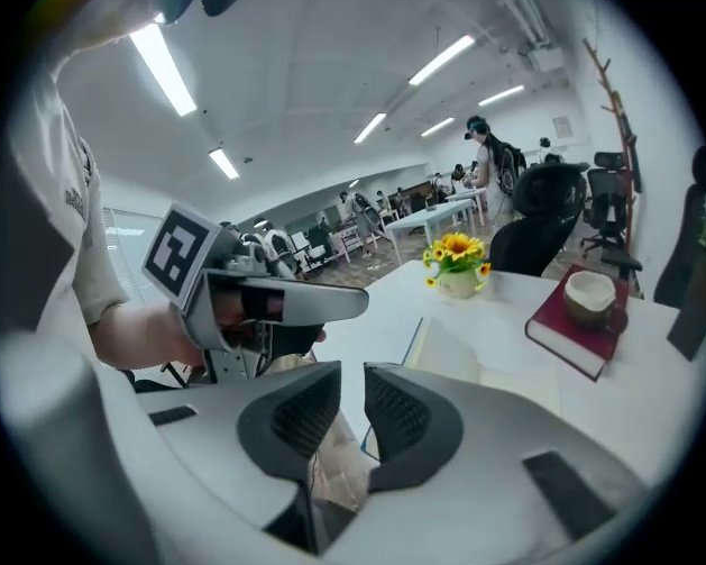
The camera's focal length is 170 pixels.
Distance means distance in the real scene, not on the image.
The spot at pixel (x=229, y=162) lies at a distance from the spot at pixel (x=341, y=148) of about 10 feet.
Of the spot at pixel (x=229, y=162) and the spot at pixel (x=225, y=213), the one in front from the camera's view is the spot at pixel (x=229, y=162).
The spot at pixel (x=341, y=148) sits 12 feet from the camera.
